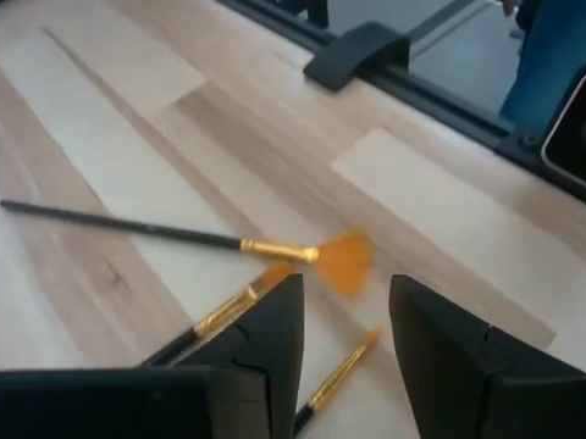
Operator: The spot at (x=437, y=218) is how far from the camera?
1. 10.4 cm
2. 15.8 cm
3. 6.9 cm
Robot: 2.
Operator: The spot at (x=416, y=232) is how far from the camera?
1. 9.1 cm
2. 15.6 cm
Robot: 2.
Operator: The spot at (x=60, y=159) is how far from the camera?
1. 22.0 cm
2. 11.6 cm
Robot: 1.
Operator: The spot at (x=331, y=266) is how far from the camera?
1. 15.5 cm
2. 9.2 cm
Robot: 1.
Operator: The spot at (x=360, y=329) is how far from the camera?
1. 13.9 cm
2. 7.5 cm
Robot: 1.
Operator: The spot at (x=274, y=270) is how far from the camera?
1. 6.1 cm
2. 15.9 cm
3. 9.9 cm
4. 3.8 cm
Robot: 2.
